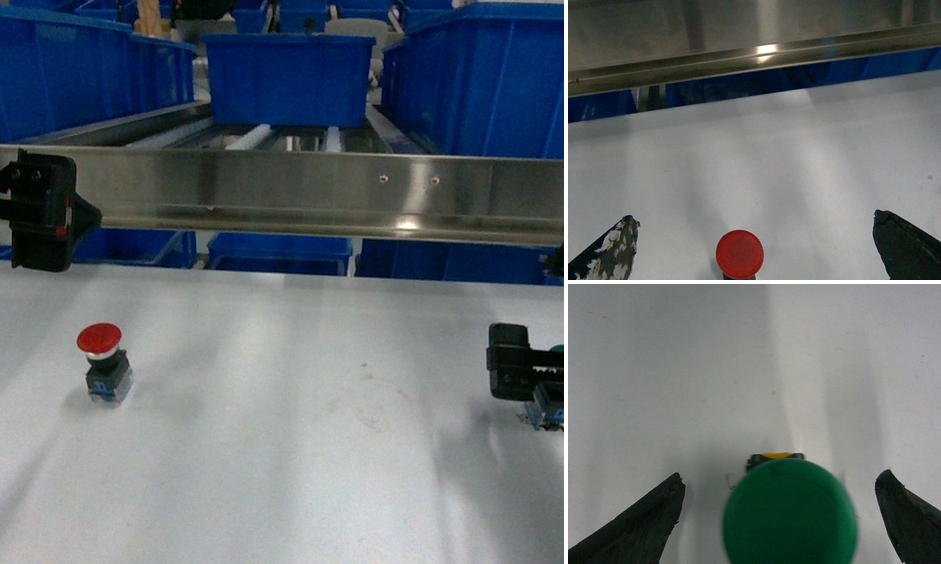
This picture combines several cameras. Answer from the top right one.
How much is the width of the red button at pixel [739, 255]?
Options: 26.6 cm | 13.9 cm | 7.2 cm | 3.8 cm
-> 3.8 cm
